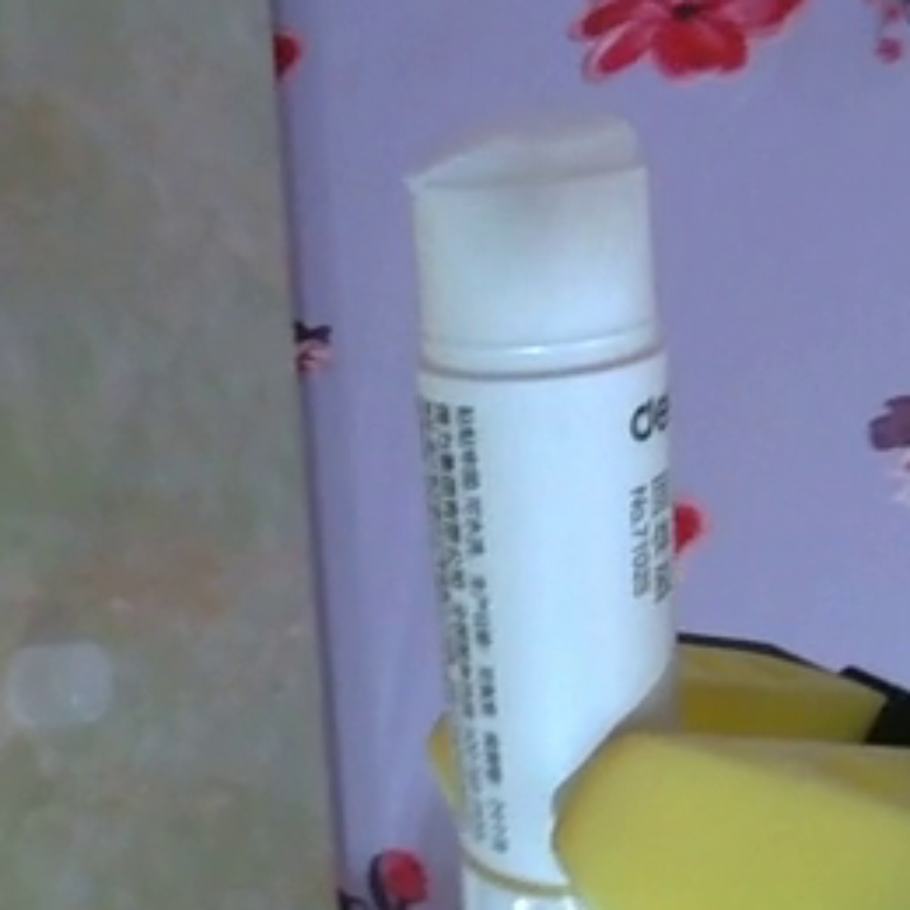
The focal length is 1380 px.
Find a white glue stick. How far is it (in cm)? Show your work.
Location: (537, 299)
Edges: (439, 573), (670, 561)
Size in pixels = sqrt((670 - 439)^2 + (573 - 561)^2) = 231 px
Actual size: about 2.3 cm
Depth = focal length * actual size / size in pixels = 1380 * 2.3 / 231 = 13.7 cm
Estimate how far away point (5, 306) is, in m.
0.465
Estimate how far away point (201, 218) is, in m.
0.634
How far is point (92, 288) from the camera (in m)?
0.526
